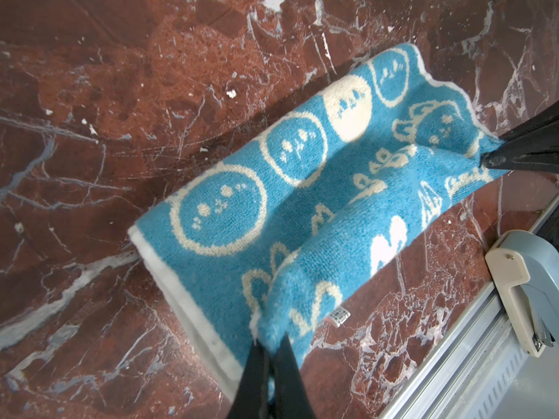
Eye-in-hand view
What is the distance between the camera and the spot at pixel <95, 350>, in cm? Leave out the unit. 13.1
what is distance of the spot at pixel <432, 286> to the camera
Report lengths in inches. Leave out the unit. 9.8
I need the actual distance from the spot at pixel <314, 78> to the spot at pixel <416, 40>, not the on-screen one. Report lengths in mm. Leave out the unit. 133
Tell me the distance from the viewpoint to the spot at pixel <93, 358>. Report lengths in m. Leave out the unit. 0.130
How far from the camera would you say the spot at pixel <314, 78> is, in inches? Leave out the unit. 7.4
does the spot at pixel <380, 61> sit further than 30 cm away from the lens no
